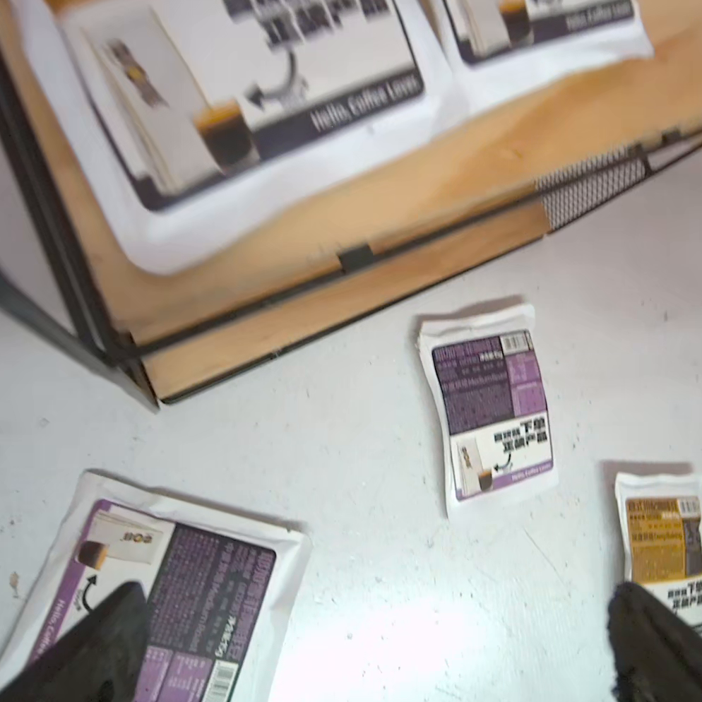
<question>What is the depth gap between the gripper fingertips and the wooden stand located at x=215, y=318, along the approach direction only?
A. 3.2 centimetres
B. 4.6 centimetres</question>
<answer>B.</answer>
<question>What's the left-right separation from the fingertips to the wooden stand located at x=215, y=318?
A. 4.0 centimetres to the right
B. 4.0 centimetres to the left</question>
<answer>B.</answer>
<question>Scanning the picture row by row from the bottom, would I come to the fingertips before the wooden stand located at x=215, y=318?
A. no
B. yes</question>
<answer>B.</answer>
